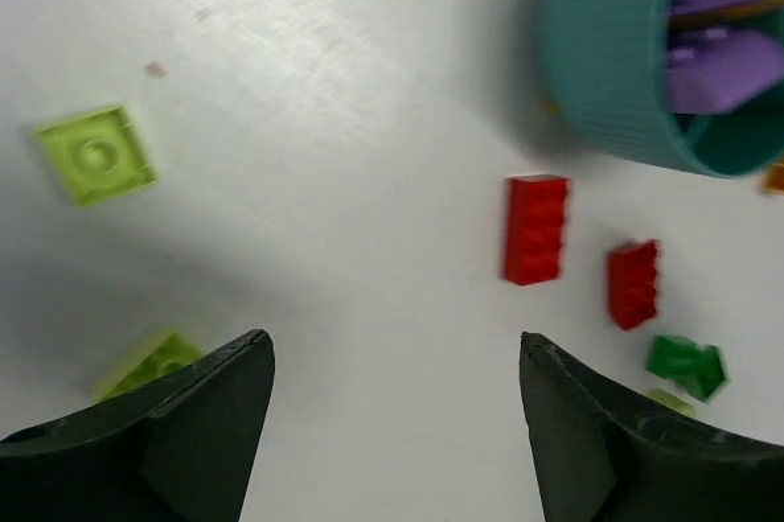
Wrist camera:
- If the green plastic brick @ (95, 151) is struck on the side facing away from the red lego @ (536, 197), which way does it get knocked from the camera's view, left or right?
= right
- If the green plastic brick @ (95, 151) rolls and bumps the red lego @ (536, 197), does the red lego @ (536, 197) get pushed right or left as the camera sees it?
= right
